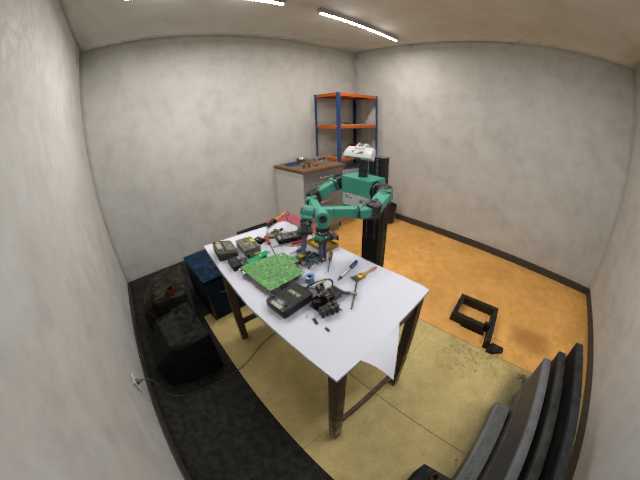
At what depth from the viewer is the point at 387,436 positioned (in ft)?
3.565

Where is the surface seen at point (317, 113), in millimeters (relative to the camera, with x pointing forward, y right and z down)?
(3207, -34, -1722)

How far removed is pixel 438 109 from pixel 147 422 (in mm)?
3882

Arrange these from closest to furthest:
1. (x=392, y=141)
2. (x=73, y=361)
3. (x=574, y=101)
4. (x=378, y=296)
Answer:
(x=73, y=361), (x=378, y=296), (x=574, y=101), (x=392, y=141)

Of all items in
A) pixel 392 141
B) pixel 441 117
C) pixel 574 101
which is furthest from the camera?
pixel 392 141

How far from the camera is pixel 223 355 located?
1634mm

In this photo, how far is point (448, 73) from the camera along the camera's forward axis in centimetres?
234.5

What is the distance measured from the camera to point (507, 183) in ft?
7.614

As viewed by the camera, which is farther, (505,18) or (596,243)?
(596,243)

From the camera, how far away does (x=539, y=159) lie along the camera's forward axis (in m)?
1.928

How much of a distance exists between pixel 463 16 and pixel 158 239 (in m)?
3.732

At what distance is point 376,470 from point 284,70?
3754mm

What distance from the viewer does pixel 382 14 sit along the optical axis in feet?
5.566

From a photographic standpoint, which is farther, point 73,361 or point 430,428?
point 430,428

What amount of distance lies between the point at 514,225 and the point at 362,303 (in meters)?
2.528

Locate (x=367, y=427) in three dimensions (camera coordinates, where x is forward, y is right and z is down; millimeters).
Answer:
(1153, 265, 1048)

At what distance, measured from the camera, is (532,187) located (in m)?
2.093

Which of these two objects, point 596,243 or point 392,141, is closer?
point 596,243

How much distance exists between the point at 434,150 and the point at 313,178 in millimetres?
1602

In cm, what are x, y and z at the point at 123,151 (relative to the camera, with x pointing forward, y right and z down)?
(184.7, -187.7, -84.5)

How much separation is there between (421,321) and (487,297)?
80.0 centimetres

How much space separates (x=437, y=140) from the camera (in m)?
2.830

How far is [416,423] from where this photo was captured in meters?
1.133
